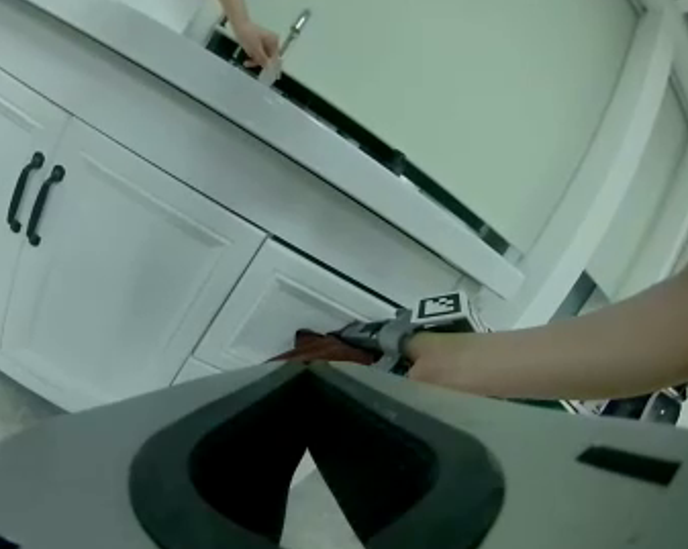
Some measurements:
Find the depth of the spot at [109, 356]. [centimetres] 39.8 centimetres
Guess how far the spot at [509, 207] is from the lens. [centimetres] 120.5 centimetres
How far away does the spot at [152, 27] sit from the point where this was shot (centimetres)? 20.8 centimetres
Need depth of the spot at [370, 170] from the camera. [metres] 0.333 metres
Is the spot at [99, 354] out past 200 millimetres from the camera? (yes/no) Yes
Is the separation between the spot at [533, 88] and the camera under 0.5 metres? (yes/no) No
